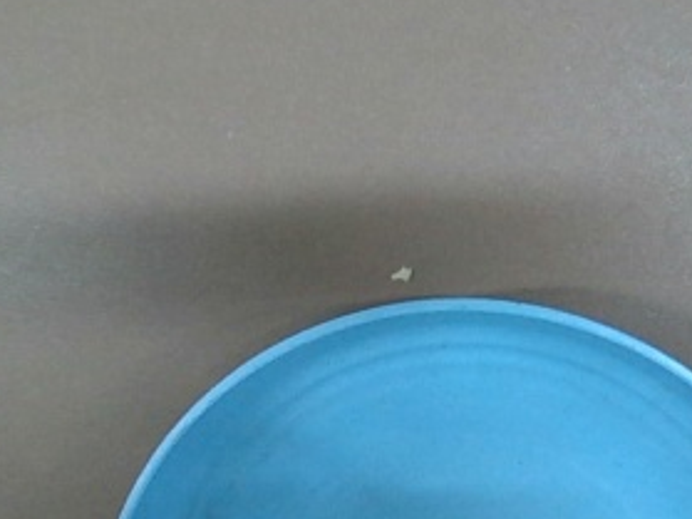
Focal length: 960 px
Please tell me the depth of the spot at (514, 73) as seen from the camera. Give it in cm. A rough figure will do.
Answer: In camera coordinates, the spot at (514, 73) has a depth of 25 centimetres.
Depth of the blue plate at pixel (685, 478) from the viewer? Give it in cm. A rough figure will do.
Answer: The distance between the lens and the blue plate at pixel (685, 478) is 24 centimetres.
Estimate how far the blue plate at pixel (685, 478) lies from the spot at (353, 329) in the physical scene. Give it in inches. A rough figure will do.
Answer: The estimated distance from the blue plate at pixel (685, 478) to the spot at (353, 329) is 4 inches.
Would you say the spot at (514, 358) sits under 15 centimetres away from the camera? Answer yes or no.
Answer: no
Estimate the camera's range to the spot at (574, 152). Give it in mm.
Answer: The distance from the camera to the spot at (574, 152) is 247 millimetres.
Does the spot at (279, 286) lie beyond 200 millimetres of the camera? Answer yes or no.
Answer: yes
